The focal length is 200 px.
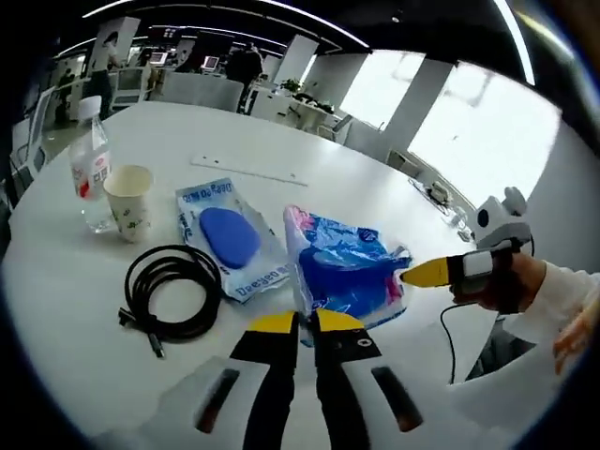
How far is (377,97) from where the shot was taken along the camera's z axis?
2.986 m

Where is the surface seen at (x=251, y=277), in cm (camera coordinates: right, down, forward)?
(-6.5, 6.6, 22.5)

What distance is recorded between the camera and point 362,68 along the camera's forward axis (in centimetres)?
329.7

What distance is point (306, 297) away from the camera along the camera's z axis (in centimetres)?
11.5

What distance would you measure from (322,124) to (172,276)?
3342mm

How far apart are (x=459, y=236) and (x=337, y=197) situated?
87.7cm

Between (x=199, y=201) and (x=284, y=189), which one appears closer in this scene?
(x=199, y=201)

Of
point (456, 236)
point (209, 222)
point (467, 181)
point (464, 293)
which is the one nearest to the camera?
point (464, 293)

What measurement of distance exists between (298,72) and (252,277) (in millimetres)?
6002

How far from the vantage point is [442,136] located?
6.340ft

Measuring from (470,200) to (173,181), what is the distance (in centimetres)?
251.4

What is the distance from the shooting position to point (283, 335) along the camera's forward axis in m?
0.081

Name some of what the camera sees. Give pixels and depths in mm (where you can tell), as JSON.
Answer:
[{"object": "plastic water bottle", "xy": [91, 169]}, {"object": "coiled black cable", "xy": [172, 292]}, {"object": "paper cup", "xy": [128, 202]}, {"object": "big white round table", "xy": [394, 202], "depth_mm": 700}, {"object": "blue crinkly bag", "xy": [342, 272], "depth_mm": 132}]

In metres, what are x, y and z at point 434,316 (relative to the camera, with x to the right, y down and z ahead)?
(0.262, 0.190, 0.308)

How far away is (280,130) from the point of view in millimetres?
803

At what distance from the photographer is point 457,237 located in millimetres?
826

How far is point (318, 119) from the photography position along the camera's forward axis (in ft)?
10.329

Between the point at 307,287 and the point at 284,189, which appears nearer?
the point at 307,287
